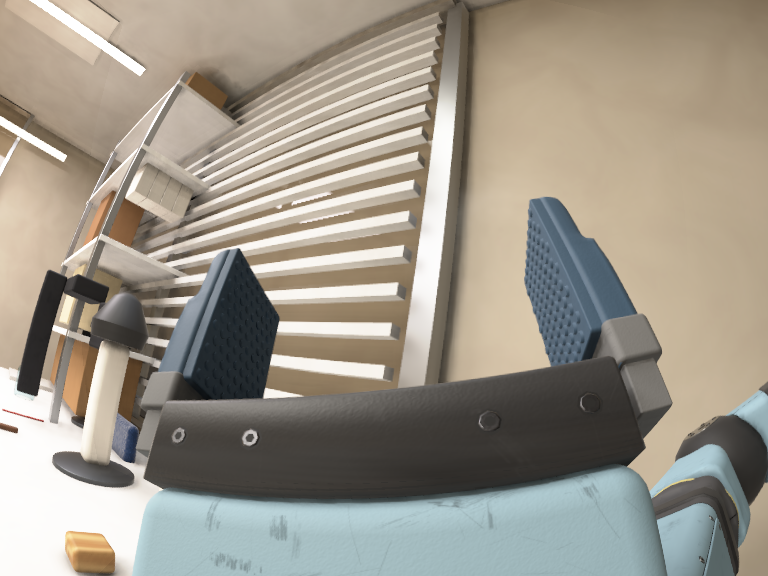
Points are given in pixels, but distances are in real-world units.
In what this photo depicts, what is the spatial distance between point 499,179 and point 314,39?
139.6 cm

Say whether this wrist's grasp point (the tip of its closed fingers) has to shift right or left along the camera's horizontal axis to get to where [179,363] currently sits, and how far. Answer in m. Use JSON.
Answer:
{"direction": "left", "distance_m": 0.055}

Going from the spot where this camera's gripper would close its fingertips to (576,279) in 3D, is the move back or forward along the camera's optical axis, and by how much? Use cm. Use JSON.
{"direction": "back", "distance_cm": 4.6}

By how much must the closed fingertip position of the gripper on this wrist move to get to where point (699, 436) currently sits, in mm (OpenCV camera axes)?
(284, 142, 119)

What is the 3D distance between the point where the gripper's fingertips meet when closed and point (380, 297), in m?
0.868

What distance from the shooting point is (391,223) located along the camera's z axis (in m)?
1.050

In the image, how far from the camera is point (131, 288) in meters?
2.126

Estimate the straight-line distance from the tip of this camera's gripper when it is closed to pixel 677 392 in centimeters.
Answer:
80.5

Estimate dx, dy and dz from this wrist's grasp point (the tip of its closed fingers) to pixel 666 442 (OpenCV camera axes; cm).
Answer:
(57.1, 32.1, 46.4)

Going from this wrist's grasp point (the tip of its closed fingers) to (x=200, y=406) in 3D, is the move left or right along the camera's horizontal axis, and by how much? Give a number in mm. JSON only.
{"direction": "left", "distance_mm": 40}

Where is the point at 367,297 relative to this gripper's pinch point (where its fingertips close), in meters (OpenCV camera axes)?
(-0.045, 0.033, 0.886)

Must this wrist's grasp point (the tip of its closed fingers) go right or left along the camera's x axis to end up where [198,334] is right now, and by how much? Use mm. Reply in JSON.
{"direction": "left", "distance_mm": 53}

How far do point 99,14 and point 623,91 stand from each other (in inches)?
105.11

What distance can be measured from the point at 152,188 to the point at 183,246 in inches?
13.84

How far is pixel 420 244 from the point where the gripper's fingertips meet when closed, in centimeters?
90.1

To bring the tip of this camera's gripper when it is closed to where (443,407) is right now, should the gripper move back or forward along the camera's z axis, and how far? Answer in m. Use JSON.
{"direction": "back", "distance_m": 0.068}

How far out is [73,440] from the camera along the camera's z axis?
1.059 metres

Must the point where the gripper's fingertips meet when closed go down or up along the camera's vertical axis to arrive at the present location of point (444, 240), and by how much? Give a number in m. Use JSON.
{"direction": "up", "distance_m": 0.116}

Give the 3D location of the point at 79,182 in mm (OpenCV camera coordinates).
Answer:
(-2999, -1039, 2891)

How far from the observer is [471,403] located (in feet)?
0.206
